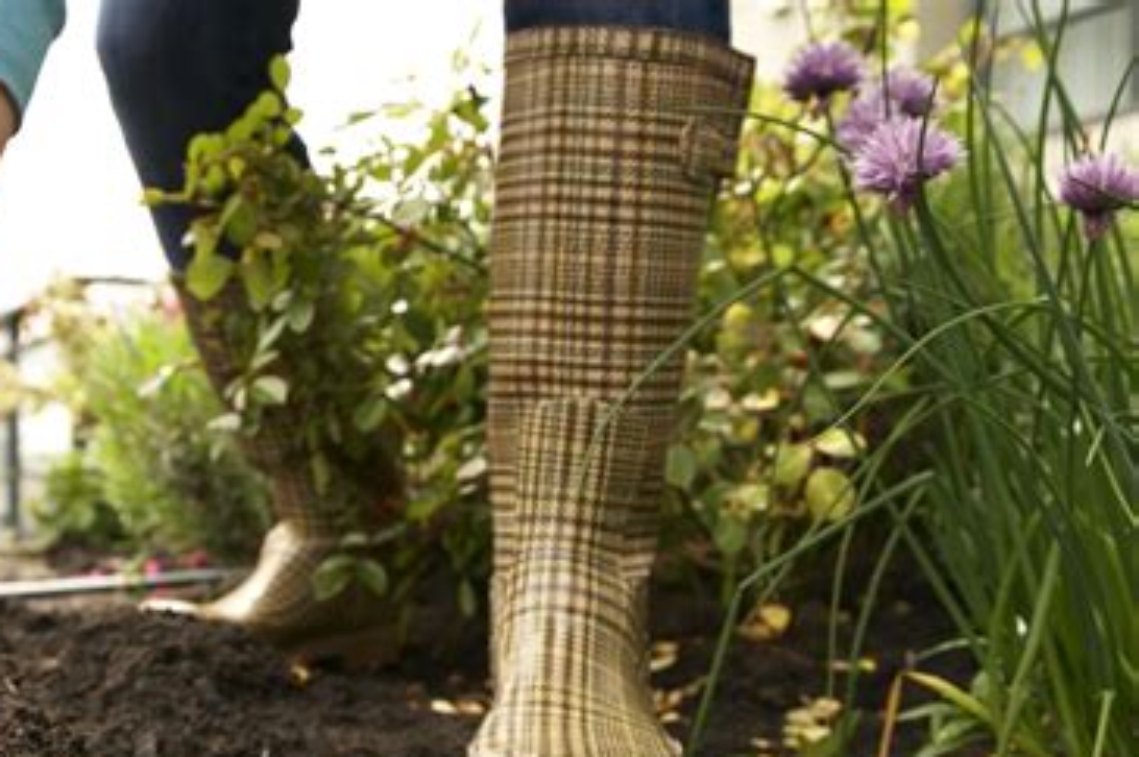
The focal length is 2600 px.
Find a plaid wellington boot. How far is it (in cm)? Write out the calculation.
Pixel: (292, 530)
Endpoints: (179, 283), (348, 664)
Span in pixels = √((348 - 179)² + (664 - 283)²) = 417 px
True span ≈ 34.0 cm
Depth = focal length · true span / span in pixels = 2600 · 34.0 / 417 = 212.0 cm
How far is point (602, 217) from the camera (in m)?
1.492
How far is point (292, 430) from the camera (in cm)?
211.7
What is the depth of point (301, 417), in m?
2.108
